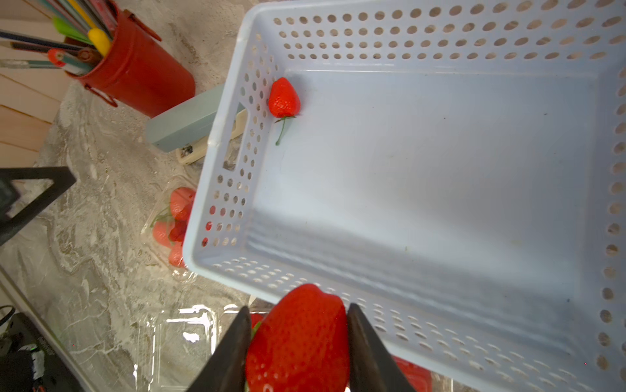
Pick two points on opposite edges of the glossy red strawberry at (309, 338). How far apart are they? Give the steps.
Physical size ~ 3.5 cm
Edges: (253, 338), (348, 338)
Size in pixels = 348 - 253 = 95 px
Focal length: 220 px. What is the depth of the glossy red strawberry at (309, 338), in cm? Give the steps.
Depth = focal length * physical size / size in pixels = 220 * 3.5 / 95 = 8.1 cm
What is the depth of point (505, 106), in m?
0.214
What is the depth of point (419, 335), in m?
0.170
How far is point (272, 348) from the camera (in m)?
0.074
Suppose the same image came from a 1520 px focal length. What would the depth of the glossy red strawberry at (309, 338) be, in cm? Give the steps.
Depth = focal length * physical size / size in pixels = 1520 * 3.5 / 95 = 56.0 cm
